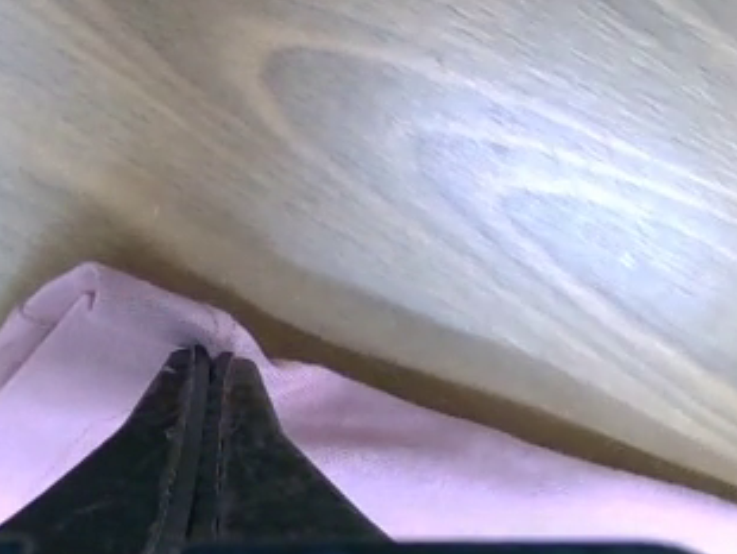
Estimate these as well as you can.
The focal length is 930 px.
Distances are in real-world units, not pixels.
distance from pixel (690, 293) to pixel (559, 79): 2.3 inches
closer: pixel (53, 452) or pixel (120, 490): pixel (120, 490)
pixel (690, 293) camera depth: 8.3 inches
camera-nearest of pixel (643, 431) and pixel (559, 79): pixel (559, 79)
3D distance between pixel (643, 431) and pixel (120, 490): 6.2 inches
